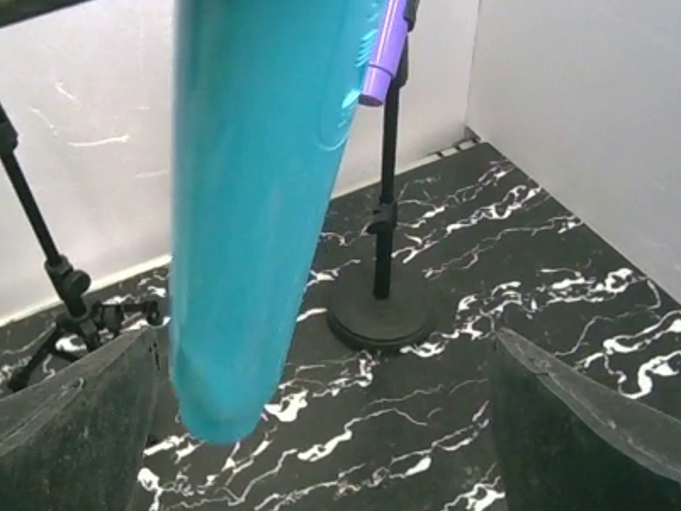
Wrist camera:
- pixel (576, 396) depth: 104 mm
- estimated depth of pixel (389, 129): 547 mm
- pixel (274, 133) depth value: 111 mm
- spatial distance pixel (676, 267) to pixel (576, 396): 672 mm
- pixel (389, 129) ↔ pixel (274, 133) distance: 447 mm
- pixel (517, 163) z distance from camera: 871 mm
